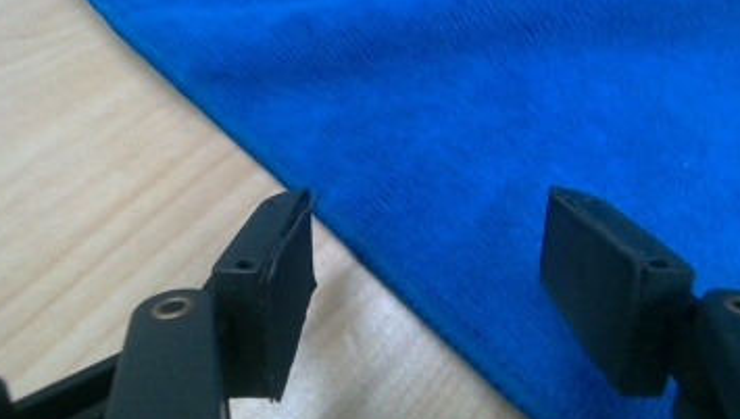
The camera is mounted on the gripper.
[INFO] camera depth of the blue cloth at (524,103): 12.9 cm
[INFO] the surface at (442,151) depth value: 12.0 cm
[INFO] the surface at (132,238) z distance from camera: 13.4 cm
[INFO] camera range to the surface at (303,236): 9.1 cm
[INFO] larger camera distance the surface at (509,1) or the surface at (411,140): The surface at (509,1)
